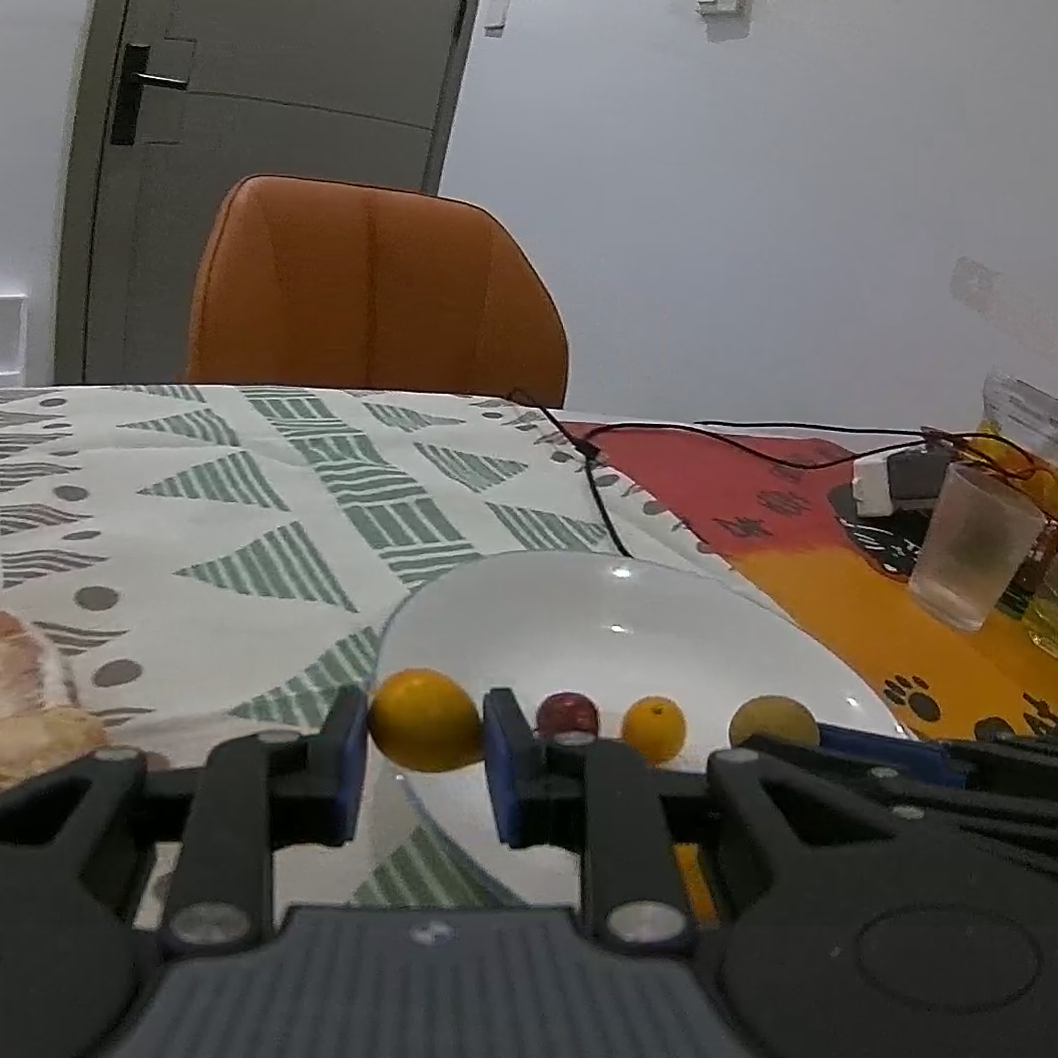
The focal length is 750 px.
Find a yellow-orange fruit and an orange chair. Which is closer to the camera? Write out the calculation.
Yellow-orange fruit: at (425, 719), depth ≈ 13.6 cm
Orange chair: at (373, 292), depth ≈ 82.9 cm
Depths: 13.6 < 82.9
Answer: yellow-orange fruit
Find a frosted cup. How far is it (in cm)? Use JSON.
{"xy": [974, 552], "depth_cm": 41.1}
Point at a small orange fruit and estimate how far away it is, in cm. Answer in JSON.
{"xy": [653, 727], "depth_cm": 24.2}
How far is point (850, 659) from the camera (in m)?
0.365
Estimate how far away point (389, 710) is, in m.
0.138
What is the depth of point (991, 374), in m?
0.608
